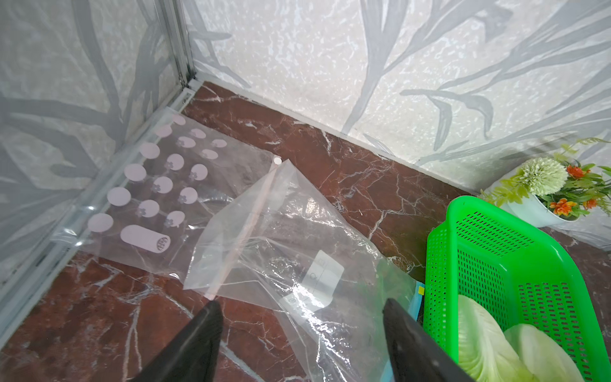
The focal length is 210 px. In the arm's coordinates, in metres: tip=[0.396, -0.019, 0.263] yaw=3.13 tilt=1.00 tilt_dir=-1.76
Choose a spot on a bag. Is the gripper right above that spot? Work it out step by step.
Bag: pixel (281, 255)
Spot straight below the gripper: (256, 315)
Gap right in the picture ~ 0.031 m
Gap up in the picture ~ 0.081 m
Picture right, in the arm's axes = (cos(yaw), sin(yaw)) = (cos(3.13), sin(3.13)) = (-1.000, 0.012)
Picture up, in the arm's axes = (-sin(yaw), cos(yaw)) = (-0.012, -1.000)
Move = gap right * picture right + gap up * picture up = 0.031 * (-1.000, 0.012) + 0.081 * (-0.012, -1.000) = (-0.032, -0.081) m
Target = tip + move = (0.396, -0.019) + (-0.032, -0.081) = (0.364, -0.100) m
Distance to move = sqrt((-0.032)**2 + (-0.081)**2) = 0.087 m
Lined up (within 0.02 m)? 0.087 >= 0.02, so no
